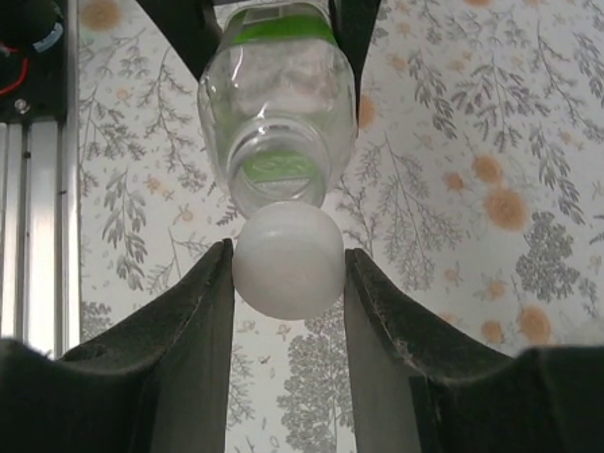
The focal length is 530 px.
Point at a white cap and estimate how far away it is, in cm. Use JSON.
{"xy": [289, 260], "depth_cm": 14.1}
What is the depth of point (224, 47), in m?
0.20
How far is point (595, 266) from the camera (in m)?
0.48
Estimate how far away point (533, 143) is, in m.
0.53
